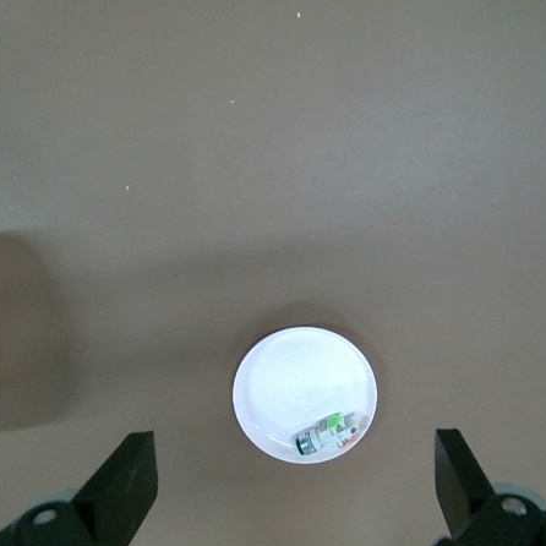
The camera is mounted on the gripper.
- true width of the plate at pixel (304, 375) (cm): 18.4
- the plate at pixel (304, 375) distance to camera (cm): 61.5
